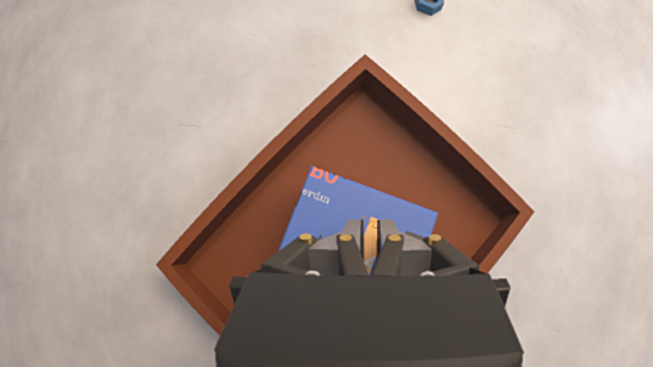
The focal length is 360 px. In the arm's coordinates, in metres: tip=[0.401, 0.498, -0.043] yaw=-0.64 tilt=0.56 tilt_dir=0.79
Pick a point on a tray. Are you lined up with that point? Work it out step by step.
Tray: at (362, 150)
Spot straight below the gripper: (368, 242)
Offset right in the image: about 0.000 m
Offset up in the image: about 0.055 m
Image right, in the arm's axes = (cos(yaw), sin(yaw)) = (cos(-0.64), sin(-0.64)) = (0.802, -0.597)
Image up, in the arm's axes = (-sin(yaw), cos(yaw)) = (0.597, 0.802)
Move = offset right * image right + offset up * image up = 0.000 * (0.802, -0.597) + 0.055 * (0.597, 0.802) = (0.033, 0.044) m
Target = tip + move = (0.401, 0.498) + (0.033, 0.044) = (0.434, 0.542) m
Distance to move = sqrt(0.033^2 + 0.044^2) = 0.055 m
Lined up (within 0.02 m)? 0.055 >= 0.02, so no
